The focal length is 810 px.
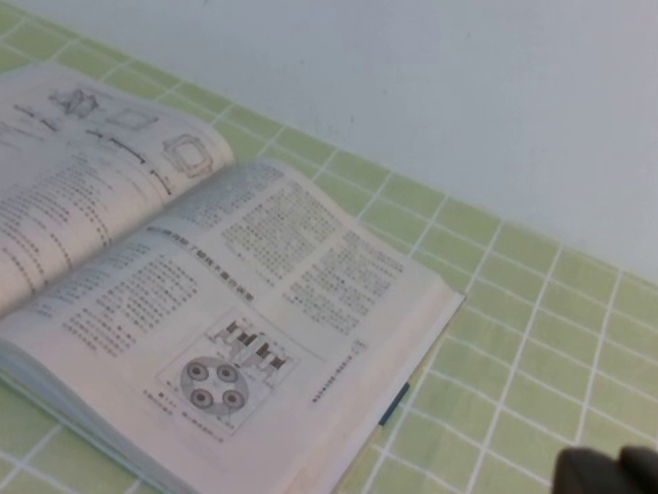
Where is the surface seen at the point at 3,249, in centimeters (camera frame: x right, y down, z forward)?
(-17.2, 0.1, 42.2)

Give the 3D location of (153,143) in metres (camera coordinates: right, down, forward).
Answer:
(-0.117, -0.070, 0.544)

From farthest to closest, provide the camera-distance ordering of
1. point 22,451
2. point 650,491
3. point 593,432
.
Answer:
point 593,432 > point 22,451 > point 650,491

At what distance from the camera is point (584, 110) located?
567 mm

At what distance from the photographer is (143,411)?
382mm

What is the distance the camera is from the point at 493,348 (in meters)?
0.519

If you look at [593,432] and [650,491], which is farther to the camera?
[593,432]

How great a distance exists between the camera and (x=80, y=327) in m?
0.399

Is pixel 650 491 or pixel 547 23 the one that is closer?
pixel 650 491

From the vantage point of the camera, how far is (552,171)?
1.972 ft

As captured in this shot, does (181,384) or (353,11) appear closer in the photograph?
(181,384)

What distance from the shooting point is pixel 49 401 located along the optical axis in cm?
37.9

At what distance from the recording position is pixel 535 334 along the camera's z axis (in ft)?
1.777

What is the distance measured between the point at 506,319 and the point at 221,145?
0.227 meters

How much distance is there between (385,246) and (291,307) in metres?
0.102

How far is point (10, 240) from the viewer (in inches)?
16.87

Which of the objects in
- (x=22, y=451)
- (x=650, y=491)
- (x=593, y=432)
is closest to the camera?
(x=650, y=491)

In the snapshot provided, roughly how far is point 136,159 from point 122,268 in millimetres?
104

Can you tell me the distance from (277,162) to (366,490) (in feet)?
0.827

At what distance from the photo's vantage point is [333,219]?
0.551 m

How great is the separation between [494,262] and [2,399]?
34.8cm

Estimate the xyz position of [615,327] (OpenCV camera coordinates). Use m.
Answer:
(0.196, 0.056, 0.576)

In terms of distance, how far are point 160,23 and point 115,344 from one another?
0.325 metres
